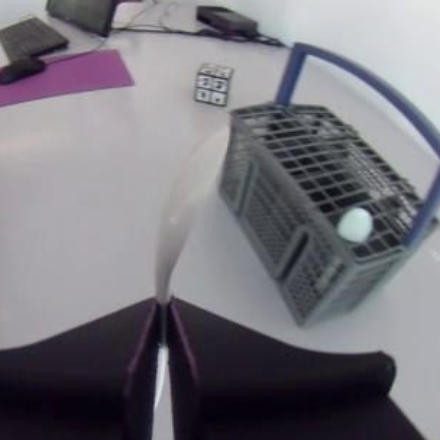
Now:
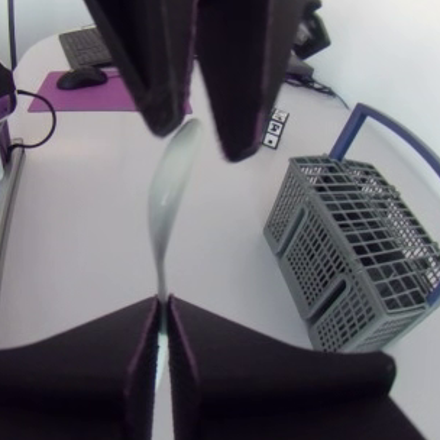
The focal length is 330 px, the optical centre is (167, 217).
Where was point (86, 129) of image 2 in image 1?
[29, 120]
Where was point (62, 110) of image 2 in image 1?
[3, 105]
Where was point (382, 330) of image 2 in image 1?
[358, 281]
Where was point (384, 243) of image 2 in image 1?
[345, 186]
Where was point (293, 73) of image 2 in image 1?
[237, 29]
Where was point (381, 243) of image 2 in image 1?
[341, 187]
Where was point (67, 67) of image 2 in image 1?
[5, 61]
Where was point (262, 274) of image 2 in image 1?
[223, 236]
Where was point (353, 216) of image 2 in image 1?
[306, 161]
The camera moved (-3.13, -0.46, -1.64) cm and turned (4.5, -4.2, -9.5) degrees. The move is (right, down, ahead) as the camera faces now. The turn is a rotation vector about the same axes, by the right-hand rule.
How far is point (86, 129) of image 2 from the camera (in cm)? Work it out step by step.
Match in image 1: (29, 120)
Lens distortion: too large to triangulate
Depth by eye ≈ 58.8 cm
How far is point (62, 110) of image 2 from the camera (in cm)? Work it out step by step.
Match in image 1: (3, 105)
Lens distortion: too large to triangulate
Depth by eye ≈ 63.3 cm
